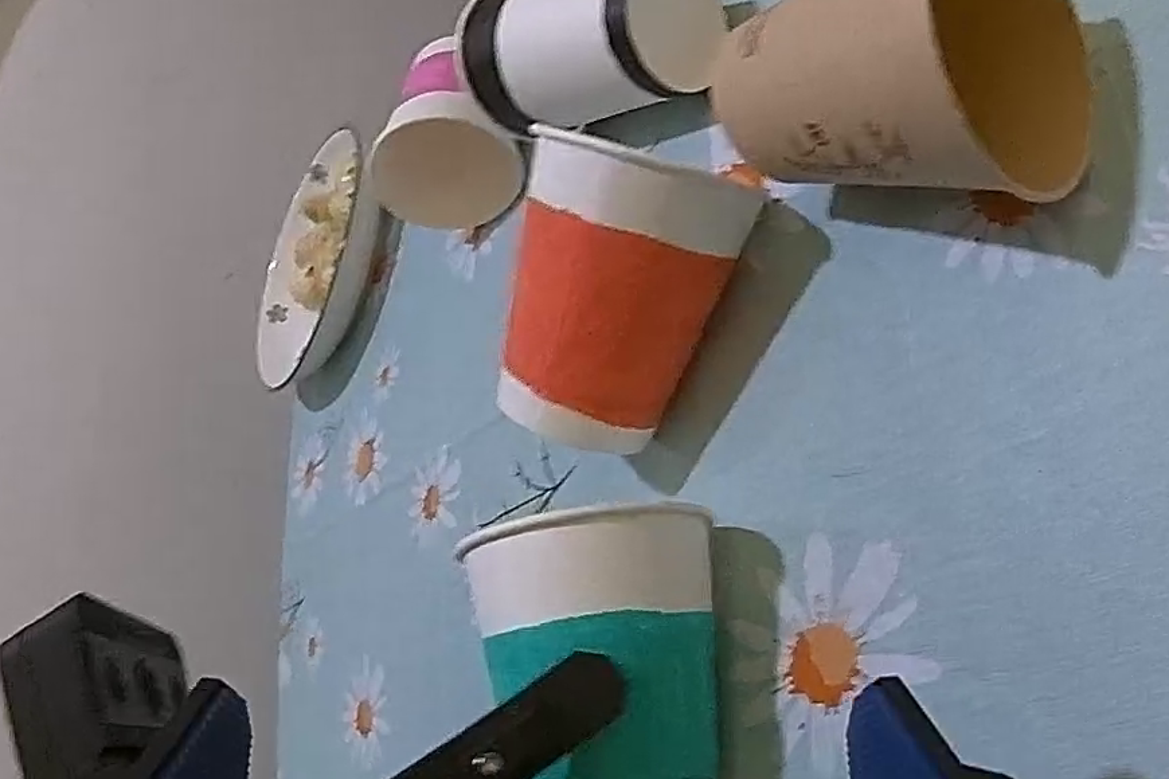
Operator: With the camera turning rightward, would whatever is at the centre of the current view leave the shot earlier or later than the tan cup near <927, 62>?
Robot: Earlier
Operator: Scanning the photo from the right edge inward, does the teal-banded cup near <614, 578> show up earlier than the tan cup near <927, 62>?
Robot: No
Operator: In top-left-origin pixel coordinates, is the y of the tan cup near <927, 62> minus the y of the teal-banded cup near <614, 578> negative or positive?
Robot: Negative
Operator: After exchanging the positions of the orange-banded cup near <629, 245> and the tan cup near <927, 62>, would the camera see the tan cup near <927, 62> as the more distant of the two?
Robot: Yes
